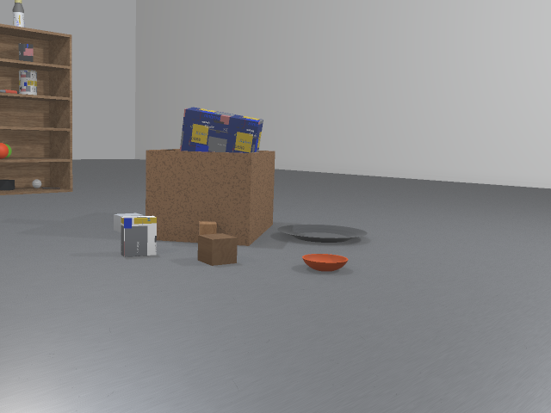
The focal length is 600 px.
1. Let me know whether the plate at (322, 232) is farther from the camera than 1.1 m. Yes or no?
yes
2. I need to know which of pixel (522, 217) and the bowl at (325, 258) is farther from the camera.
pixel (522, 217)
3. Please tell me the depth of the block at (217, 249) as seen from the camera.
1.19 m
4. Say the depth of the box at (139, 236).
1.25 m
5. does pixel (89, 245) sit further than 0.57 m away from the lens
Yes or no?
yes
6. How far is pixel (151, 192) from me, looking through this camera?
1.45 m
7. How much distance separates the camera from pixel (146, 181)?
1.45 m
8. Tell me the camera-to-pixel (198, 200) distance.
1.43 m
